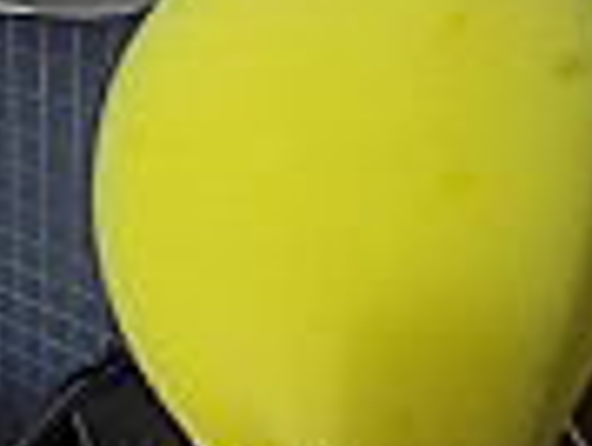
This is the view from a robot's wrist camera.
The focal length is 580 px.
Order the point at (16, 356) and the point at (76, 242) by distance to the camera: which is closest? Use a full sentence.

Comparing the point at (16, 356) and the point at (76, 242), the smaller distance from the camera belongs to the point at (76, 242).

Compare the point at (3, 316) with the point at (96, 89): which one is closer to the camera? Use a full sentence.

Of the point at (3, 316) and the point at (96, 89), the one in front from the camera's view is the point at (96, 89).

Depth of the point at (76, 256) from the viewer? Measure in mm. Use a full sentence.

The point at (76, 256) appears at a camera distance of 789 millimetres.

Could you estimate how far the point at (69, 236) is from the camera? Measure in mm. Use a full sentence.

The point at (69, 236) appears at a camera distance of 783 millimetres.

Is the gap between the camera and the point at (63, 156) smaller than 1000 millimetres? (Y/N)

Y.

